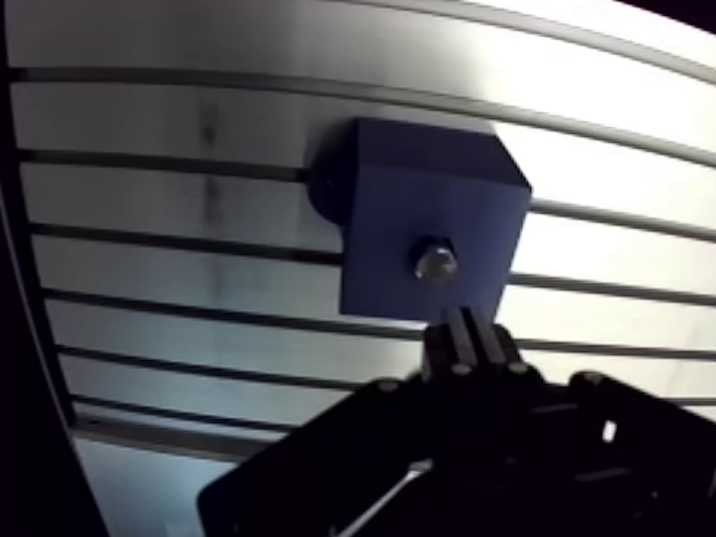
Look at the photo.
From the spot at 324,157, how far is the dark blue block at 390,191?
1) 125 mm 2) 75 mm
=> 2
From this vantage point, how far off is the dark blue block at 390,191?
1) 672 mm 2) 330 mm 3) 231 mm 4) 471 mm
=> 3
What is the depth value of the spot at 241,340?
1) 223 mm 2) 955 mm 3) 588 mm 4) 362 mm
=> 4
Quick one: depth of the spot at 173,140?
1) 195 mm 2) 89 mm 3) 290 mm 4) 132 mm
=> 3
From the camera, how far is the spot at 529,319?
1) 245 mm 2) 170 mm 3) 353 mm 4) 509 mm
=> 3
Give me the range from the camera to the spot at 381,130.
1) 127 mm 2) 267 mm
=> 2
